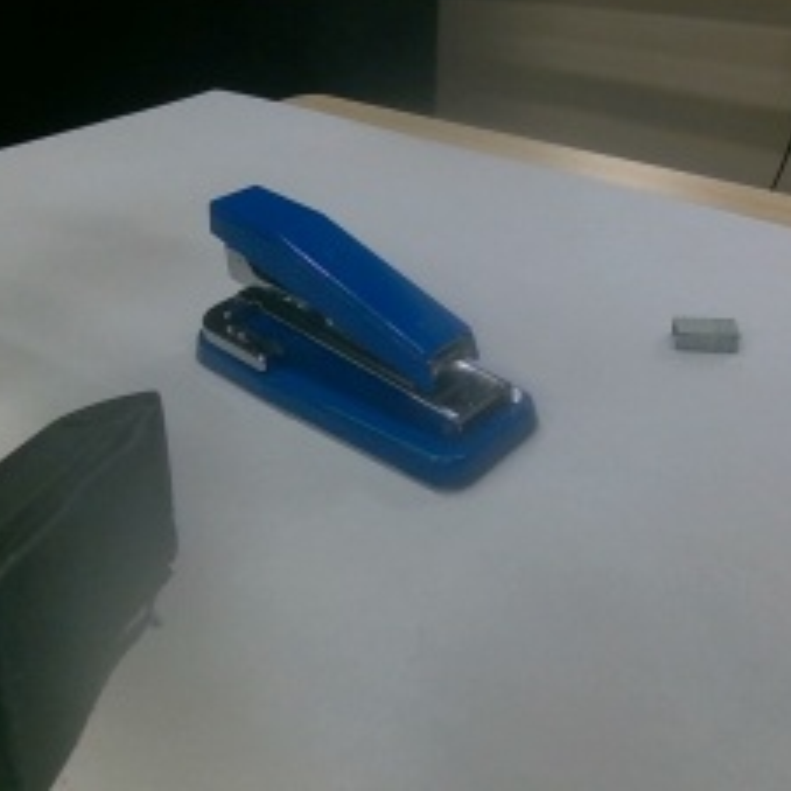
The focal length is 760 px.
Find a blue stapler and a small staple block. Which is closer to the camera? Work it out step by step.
Blue stapler: pixel (330, 337), depth ≈ 26.2 cm
Small staple block: pixel (701, 334), depth ≈ 29.1 cm
Compare the depths: 26.2 < 29.1
Answer: blue stapler
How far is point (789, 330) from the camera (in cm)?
30.5
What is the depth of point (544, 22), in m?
1.53
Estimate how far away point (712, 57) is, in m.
1.39
